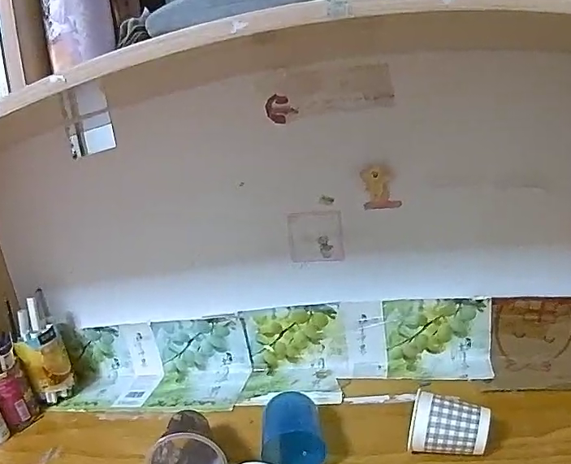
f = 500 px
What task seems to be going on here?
Handling or arranging cups
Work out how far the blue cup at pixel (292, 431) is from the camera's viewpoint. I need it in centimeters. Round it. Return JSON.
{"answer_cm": 50}
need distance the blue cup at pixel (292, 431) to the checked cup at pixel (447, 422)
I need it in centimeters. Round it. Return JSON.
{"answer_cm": 16}
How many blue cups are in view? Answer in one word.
One
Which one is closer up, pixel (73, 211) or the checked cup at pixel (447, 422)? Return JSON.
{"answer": "checked cup at pixel (447, 422)"}
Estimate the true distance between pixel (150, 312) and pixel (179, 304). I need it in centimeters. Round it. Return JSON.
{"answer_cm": 5}
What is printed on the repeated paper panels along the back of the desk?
They show bunches of round green fruit that look like grapes, with leaves.
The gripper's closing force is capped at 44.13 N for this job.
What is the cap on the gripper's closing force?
44.13 N
